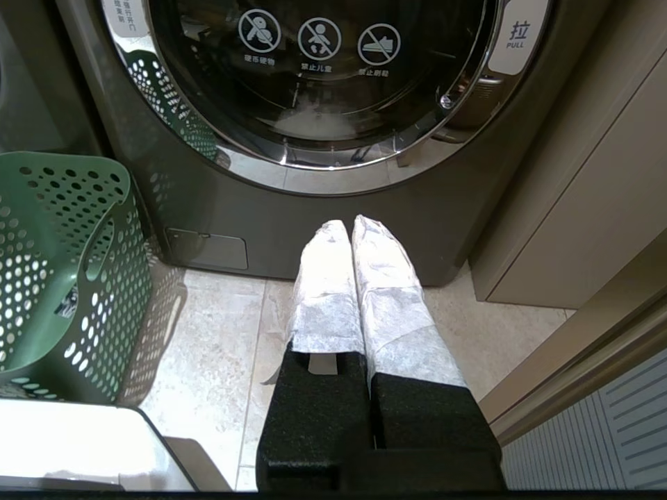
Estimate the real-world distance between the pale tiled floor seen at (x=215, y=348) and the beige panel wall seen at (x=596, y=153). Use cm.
~73.3 cm
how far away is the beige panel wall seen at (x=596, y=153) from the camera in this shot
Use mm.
~655 mm
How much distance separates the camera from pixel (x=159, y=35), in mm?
~547 mm
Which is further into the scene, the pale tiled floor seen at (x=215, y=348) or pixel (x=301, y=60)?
the pale tiled floor seen at (x=215, y=348)
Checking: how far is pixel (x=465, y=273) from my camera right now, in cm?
~104.3 cm
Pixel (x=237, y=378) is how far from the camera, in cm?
~85.3 cm
